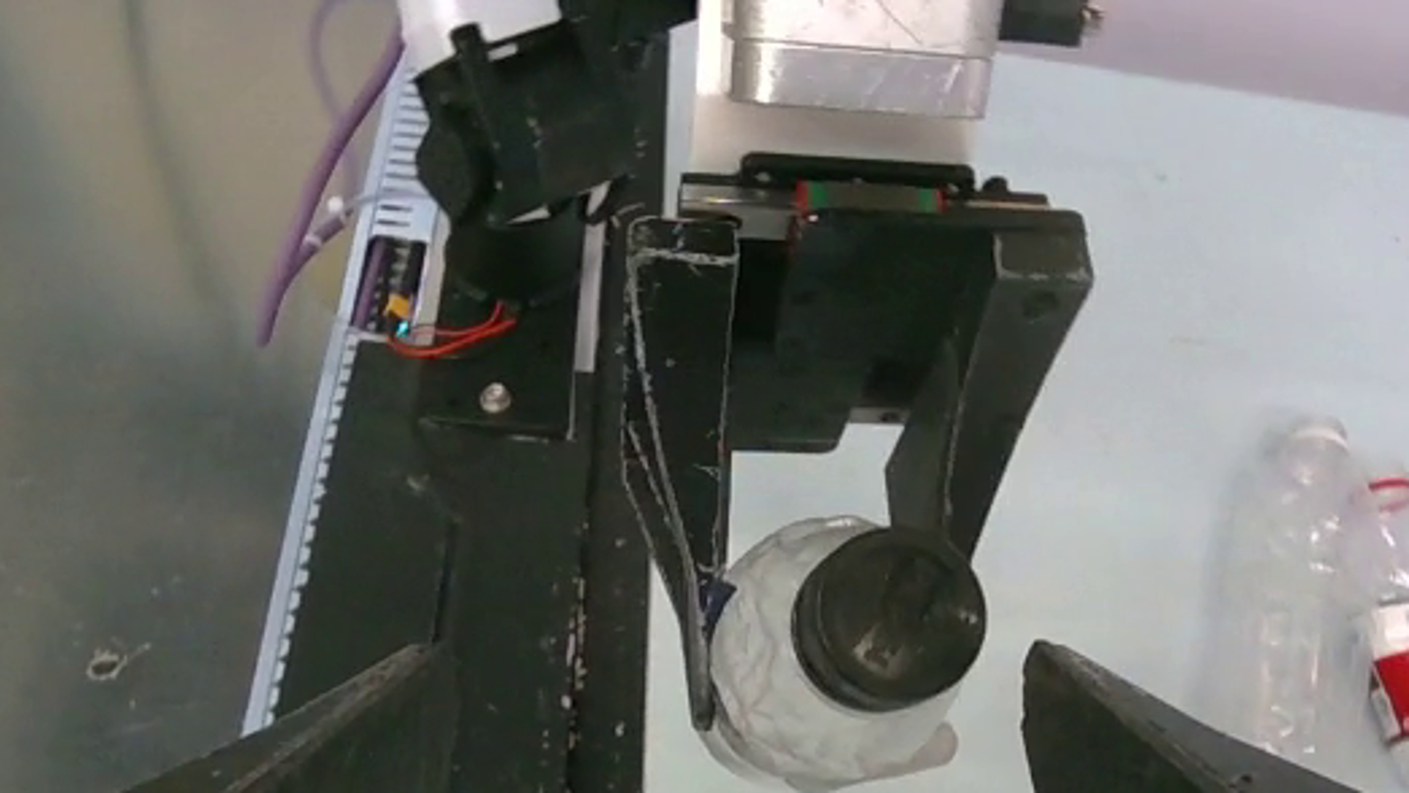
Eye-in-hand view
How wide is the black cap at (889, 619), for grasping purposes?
Close to 1.3 inches.
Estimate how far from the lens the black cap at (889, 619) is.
7.0 inches or so.
